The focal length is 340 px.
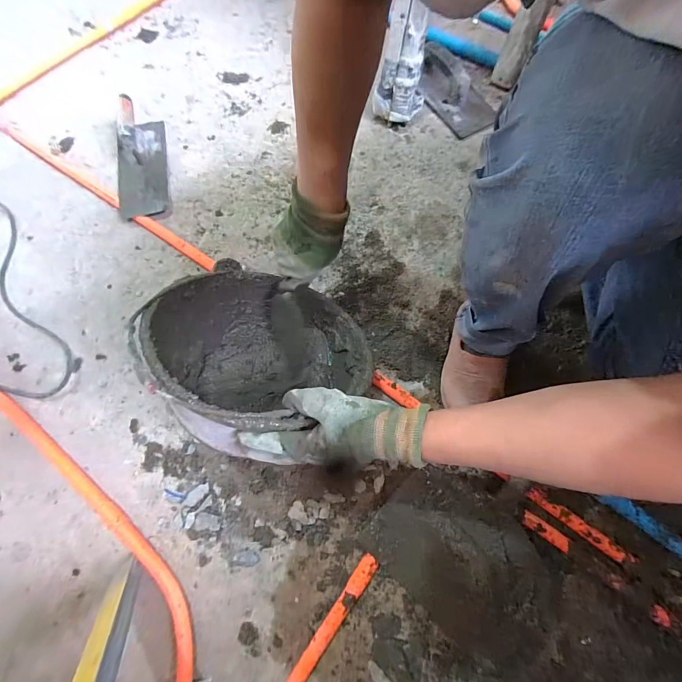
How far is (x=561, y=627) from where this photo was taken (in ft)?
1.51

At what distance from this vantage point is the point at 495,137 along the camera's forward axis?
0.22m

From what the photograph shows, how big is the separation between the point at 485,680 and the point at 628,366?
1.444ft

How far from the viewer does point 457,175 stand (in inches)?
28.42

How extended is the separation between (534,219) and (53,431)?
74.6cm

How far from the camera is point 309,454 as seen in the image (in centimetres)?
33.4

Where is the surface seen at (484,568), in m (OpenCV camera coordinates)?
(0.197, 0.313, 0.468)

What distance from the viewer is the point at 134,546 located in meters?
0.51

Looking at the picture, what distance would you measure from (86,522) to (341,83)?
2.320 ft

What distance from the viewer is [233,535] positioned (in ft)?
1.71

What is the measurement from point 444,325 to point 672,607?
18.98 inches

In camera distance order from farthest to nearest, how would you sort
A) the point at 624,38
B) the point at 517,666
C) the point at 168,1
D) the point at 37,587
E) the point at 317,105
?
the point at 168,1 > the point at 37,587 > the point at 517,666 > the point at 317,105 > the point at 624,38

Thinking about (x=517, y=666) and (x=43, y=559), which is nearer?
(x=517, y=666)

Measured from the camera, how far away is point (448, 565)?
467mm

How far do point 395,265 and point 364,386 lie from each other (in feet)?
1.00

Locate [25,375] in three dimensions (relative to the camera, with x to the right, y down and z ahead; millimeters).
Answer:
(-564, 62, 608)

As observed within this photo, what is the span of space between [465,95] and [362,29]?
624mm

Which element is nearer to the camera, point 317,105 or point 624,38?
point 624,38

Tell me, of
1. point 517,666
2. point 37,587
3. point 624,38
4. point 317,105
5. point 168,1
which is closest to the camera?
point 624,38

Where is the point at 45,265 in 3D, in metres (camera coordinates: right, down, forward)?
(-0.597, -0.152, 0.687)

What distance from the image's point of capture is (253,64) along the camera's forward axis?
2.781 feet

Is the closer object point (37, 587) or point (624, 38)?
point (624, 38)

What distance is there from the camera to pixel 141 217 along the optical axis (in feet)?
2.27
